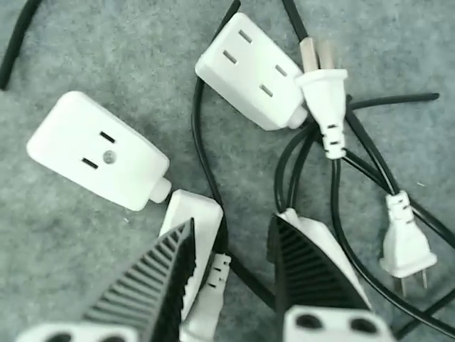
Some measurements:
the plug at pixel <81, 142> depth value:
122 millimetres
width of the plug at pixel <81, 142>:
28 millimetres
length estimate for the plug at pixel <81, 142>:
54 millimetres
